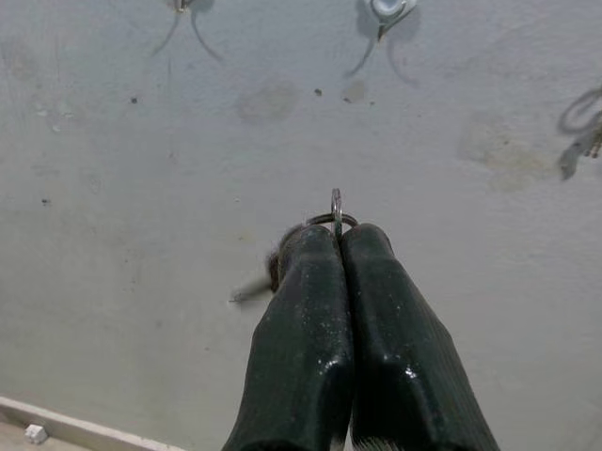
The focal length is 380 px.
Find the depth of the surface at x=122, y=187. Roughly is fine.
~54 centimeters.
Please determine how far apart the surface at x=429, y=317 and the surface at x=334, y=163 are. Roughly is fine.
~40 centimeters.
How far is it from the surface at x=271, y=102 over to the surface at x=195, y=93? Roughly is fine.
~10 centimeters.
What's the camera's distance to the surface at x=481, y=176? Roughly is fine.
~42 centimeters.
